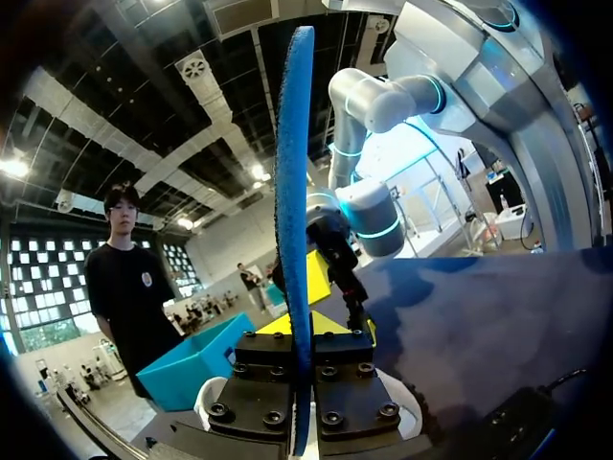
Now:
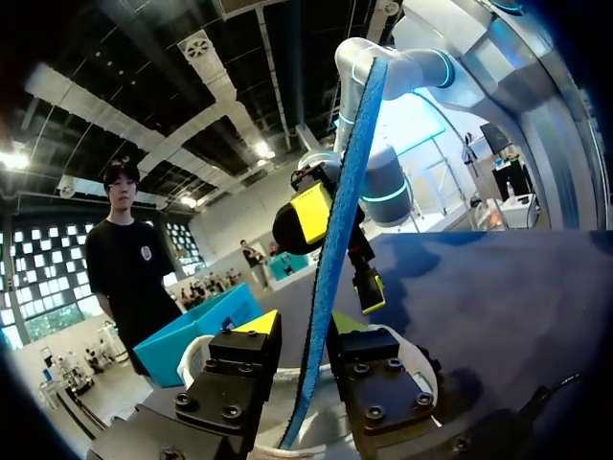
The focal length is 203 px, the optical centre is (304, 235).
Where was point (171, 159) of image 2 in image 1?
[168, 180]
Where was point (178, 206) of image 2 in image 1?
[175, 227]
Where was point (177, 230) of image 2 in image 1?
[174, 251]
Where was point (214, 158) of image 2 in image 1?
[210, 180]
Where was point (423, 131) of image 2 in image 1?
[416, 152]
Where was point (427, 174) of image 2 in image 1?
[421, 193]
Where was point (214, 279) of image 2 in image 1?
[211, 301]
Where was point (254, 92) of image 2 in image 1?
[249, 114]
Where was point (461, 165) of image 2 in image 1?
[454, 180]
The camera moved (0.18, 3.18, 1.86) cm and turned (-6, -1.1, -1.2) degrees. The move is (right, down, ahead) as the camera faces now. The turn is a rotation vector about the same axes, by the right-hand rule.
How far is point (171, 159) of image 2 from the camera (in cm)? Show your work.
Same point in image 1: (168, 180)
Lens distortion: too large to triangulate
Depth ≈ 534.5 cm
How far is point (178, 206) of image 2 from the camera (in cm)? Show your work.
Same point in image 1: (175, 227)
Lens distortion: too large to triangulate
Depth ≈ 773.9 cm
